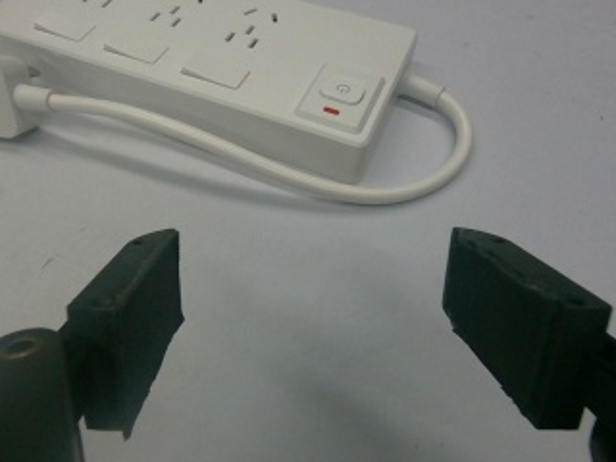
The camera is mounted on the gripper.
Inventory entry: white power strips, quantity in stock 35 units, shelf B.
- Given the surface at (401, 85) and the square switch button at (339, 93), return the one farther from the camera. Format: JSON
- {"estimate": "surface at (401, 85)"}
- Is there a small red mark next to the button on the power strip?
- Yes, there is.
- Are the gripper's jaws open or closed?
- They are open.
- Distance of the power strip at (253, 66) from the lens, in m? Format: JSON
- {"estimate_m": 0.190}
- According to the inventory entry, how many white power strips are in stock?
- There are 35 units in stock.
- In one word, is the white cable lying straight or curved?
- Curved
